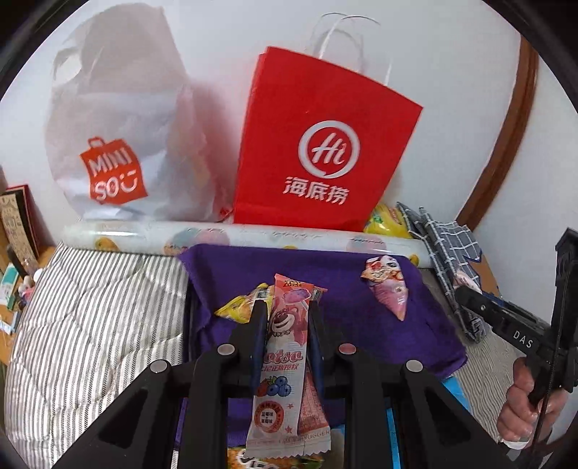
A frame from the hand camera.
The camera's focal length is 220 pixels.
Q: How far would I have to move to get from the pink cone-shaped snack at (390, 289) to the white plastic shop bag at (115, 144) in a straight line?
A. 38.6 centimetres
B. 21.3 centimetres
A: A
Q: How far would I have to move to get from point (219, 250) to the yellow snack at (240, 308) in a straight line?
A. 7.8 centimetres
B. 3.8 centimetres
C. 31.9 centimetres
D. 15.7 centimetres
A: A
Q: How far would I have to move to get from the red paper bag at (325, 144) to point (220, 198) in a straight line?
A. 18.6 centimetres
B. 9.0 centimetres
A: A
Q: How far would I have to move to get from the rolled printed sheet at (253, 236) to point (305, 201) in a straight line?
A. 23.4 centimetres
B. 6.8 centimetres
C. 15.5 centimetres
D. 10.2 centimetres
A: D
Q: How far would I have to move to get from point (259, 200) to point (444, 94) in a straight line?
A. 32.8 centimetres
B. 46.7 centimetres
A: B
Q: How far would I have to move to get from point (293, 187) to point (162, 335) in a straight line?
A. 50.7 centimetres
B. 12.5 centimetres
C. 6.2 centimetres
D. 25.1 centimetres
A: D
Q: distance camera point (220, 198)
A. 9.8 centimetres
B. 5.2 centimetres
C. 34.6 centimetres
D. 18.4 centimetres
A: C
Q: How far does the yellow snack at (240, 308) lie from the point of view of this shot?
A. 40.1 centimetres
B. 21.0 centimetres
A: B
